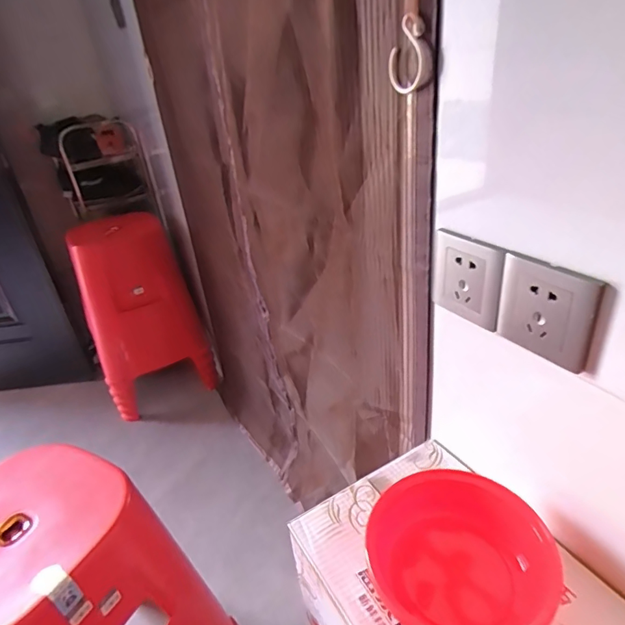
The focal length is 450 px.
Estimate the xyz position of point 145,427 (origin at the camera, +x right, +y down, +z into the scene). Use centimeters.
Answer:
(-58.0, 40.1, 158.2)

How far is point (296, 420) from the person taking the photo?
1.235m

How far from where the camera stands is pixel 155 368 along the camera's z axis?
5.217 ft

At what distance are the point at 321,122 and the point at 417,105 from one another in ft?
0.560

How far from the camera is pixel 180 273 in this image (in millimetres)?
1541

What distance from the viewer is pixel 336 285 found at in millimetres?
736

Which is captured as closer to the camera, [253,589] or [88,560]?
[88,560]

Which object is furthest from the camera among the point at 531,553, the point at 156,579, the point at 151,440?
the point at 151,440

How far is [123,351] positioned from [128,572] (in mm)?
963

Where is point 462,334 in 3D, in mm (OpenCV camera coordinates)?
(176, 25, 531)

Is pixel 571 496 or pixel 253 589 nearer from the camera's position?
pixel 571 496

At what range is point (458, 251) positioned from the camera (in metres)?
0.457

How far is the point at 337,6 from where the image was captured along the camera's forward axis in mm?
479

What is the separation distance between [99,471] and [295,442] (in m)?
0.672

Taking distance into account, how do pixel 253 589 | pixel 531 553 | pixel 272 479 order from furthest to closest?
pixel 272 479
pixel 253 589
pixel 531 553

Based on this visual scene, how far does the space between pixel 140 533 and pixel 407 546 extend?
1.403ft

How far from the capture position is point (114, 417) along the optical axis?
162.1cm

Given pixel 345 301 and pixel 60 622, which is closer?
pixel 60 622

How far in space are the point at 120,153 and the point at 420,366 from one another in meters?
1.621

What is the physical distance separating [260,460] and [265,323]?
1.647 ft

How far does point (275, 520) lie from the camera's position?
46.13 inches

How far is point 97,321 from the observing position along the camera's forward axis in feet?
4.874

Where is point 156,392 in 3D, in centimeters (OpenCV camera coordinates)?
(-55.4, 28.4, 161.1)
